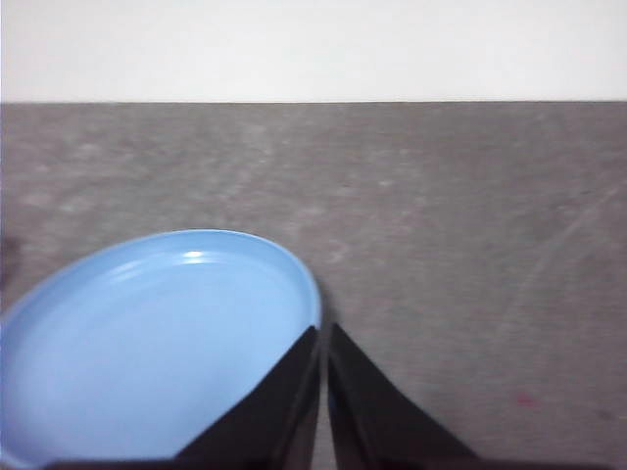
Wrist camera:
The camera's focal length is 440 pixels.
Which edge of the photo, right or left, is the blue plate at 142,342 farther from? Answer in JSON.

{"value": "right"}

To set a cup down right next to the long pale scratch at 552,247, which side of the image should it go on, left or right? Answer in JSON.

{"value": "right"}

